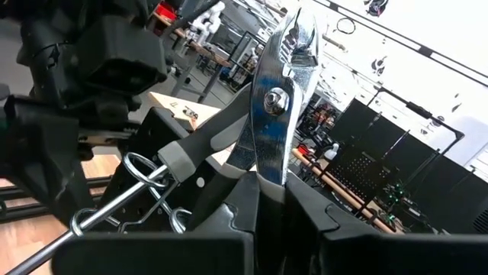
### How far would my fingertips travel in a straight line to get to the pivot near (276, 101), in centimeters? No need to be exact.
4 cm

